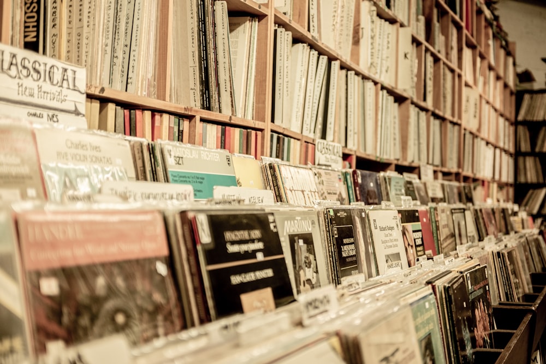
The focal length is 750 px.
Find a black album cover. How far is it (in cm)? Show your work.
Pixel: (242, 261)
Opposite edges: (220, 211), (261, 309)
Apparent size = √((261 - 220)² + (309 - 211)²) = 106 px
True size ≈ 26.0 cm
Depth = focal length · true size / apparent size = 750 · 26.0 / 106 = 184.0 cm
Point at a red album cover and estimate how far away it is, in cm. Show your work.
Pixel: (96, 276)
Opposite edges: (21, 255), (177, 298)
Apparent size = √((177 - 21)² + (298 - 255)²) = 162 px
True size ≈ 32.9 cm
Depth = focal length · true size / apparent size = 750 · 32.9 / 162 = 152.3 cm
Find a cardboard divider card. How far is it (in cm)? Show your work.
Pixel: (147, 191)
Opposite edges: (100, 188), (192, 194)
Apparent size = √((192 - 100)² + (194 - 188)²) = 92 px
True size ≈ 23.4 cm
Depth = focal length · true size / apparent size = 750 · 23.4 / 92 = 190.8 cm
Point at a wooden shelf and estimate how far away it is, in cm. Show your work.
Pixel: (168, 107)
Opposite edges: (87, 89), (263, 127)
Apparent size = √((263 - 87)² + (127 - 89)²) = 180 px
True size ≈ 61.3 cm
Depth = focal length · true size / apparent size = 750 · 61.3 / 180 = 255.4 cm
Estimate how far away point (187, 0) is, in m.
2.794
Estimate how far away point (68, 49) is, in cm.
233.4
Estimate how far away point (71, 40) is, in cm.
233.5
